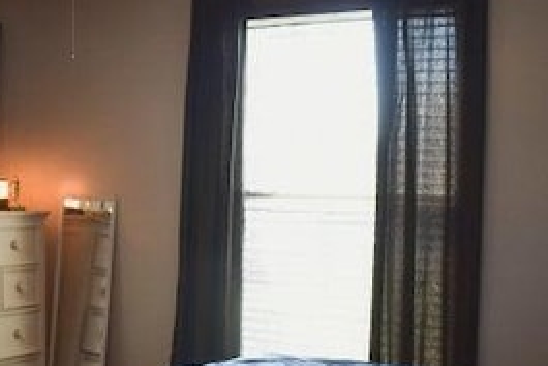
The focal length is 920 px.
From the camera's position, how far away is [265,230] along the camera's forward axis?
4289mm

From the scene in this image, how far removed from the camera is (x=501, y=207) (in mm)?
3830

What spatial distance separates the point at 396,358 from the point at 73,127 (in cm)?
203

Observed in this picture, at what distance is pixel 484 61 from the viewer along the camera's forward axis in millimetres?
3841

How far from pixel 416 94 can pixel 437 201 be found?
1.46 ft

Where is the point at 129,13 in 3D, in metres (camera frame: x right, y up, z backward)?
(-0.72, 0.84, -4.58)

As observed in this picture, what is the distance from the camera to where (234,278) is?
4258mm

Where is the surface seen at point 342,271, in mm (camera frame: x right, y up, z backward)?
(295, -394, -4124)

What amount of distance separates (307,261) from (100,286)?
3.57 ft

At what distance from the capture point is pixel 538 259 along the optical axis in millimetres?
3774

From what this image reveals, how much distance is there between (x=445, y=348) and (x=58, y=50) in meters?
2.46

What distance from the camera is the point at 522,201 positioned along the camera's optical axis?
12.5 feet

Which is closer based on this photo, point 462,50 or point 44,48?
point 462,50

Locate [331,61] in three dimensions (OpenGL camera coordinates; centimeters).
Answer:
(25, 53, -417)

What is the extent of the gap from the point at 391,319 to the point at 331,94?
102cm

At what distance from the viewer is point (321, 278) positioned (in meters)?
4.17

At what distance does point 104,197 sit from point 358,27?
151 cm

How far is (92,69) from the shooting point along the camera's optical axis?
468cm

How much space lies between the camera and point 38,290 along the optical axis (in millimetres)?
4481

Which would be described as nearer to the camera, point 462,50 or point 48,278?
point 462,50
